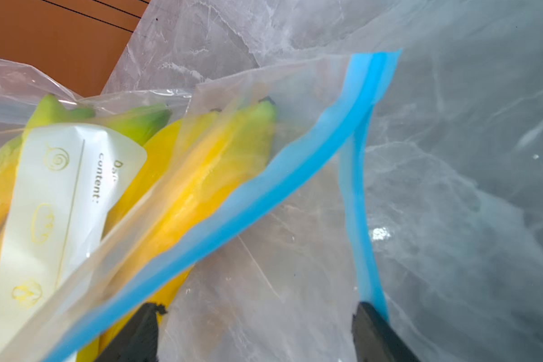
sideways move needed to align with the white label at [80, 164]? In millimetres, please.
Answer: Left 92 millimetres.
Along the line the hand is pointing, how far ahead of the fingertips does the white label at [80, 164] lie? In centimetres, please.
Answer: 7.4 centimetres.
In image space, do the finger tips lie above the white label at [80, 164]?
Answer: No.
